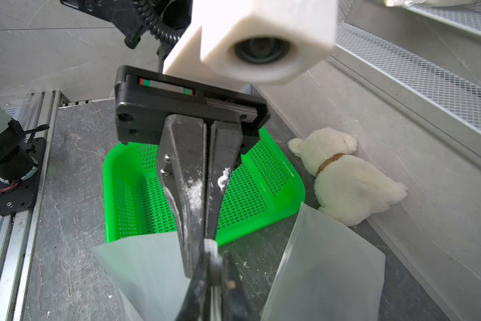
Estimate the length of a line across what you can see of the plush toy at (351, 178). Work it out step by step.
Actual size ≈ 21.6 cm
Edge pixels: (327, 127), (370, 215)
Size in pixels = √((370 - 327)² + (215 - 127)²) = 98 px
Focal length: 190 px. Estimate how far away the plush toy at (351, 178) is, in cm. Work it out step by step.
Distance from the camera = focal length · actual size / size in pixels = 190 · 21.6 / 98 = 41.9 cm
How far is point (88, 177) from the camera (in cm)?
45.5
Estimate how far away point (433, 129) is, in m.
0.347
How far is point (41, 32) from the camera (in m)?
0.527
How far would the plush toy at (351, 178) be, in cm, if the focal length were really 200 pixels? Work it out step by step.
Distance from the camera = focal length · actual size / size in pixels = 200 · 21.6 / 98 = 44.1 cm
